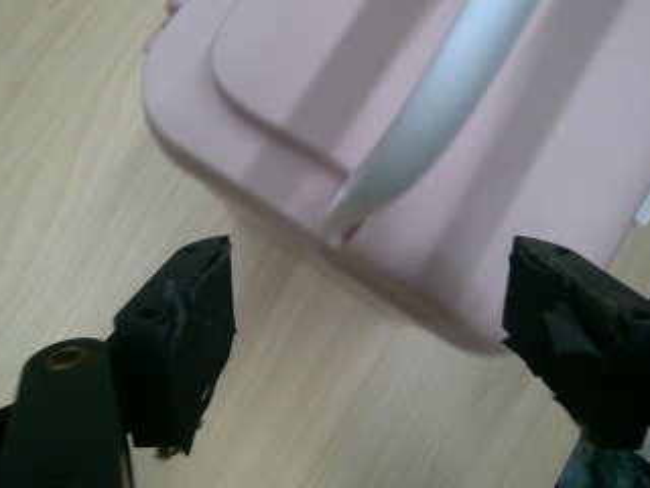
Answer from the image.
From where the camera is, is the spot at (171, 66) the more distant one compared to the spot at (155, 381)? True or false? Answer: true
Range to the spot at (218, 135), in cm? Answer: Maybe 14.3 centimetres.
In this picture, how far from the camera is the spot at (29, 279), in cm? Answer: That's 26.6 centimetres.
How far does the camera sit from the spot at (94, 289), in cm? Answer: Depth: 26.7 centimetres.
